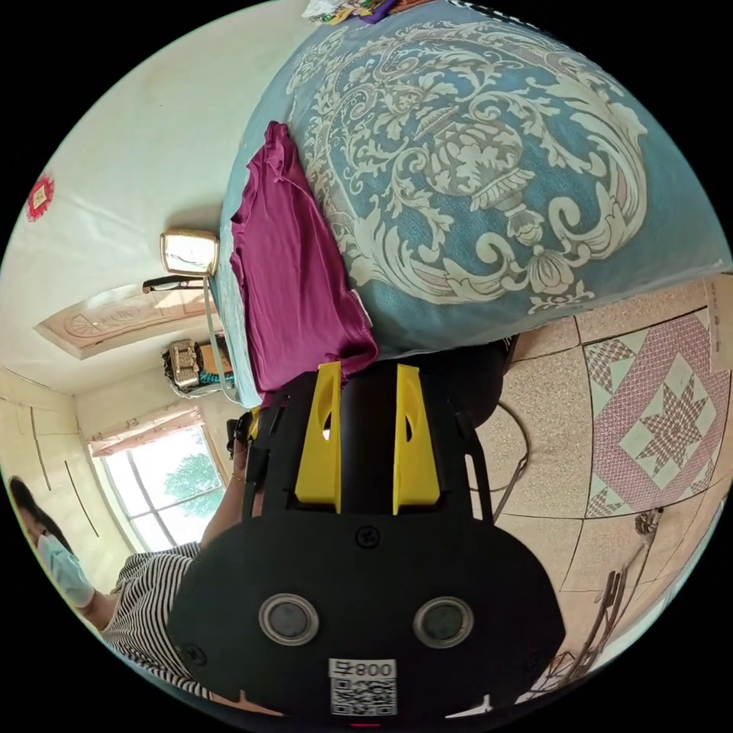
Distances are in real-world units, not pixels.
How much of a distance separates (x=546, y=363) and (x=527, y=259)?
30.00 inches

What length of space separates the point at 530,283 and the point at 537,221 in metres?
0.052

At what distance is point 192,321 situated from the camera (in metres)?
2.496

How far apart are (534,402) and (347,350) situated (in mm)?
820

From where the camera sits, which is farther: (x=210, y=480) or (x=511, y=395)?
(x=210, y=480)

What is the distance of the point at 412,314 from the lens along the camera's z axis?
8.59 inches

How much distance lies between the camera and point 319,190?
275 millimetres

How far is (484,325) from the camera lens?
0.697 ft

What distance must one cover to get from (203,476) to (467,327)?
5.316 meters

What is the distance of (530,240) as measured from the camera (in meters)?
0.113

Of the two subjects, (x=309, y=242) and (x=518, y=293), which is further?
(x=309, y=242)

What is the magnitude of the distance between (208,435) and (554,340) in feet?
16.679

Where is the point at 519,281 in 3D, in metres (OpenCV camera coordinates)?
(0.121, -0.074, 0.139)

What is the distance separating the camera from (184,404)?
3202 mm

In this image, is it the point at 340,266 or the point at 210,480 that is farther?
the point at 210,480

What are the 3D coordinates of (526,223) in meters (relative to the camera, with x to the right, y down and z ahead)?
(0.114, -0.108, 0.107)

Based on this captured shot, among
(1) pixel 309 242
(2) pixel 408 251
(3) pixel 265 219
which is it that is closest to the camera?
(2) pixel 408 251

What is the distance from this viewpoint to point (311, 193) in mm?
282

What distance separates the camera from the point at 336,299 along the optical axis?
271 millimetres

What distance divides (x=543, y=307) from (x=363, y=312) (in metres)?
0.201

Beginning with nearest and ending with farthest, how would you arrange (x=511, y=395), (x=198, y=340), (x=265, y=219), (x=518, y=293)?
(x=518, y=293), (x=265, y=219), (x=511, y=395), (x=198, y=340)

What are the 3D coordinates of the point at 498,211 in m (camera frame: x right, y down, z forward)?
(0.097, -0.122, 0.117)

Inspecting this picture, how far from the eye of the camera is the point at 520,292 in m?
0.148
